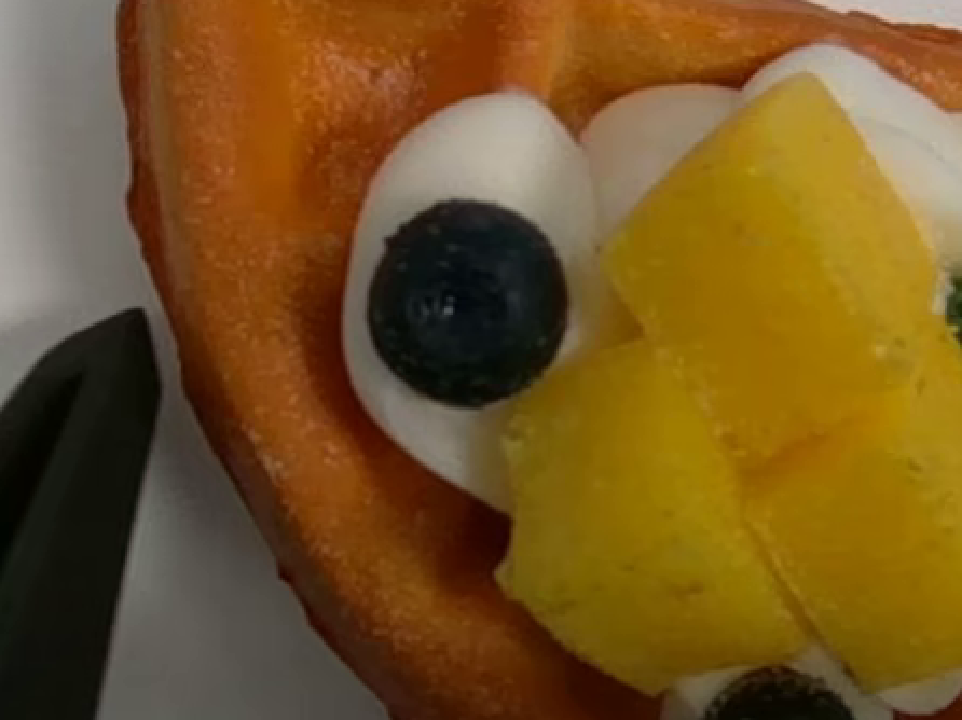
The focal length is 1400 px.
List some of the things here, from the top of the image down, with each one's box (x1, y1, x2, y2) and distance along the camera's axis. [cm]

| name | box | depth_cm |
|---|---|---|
| yellow object | [602, 75, 949, 466] | 8.5 |
| yellow object | [496, 341, 807, 692] | 8.7 |

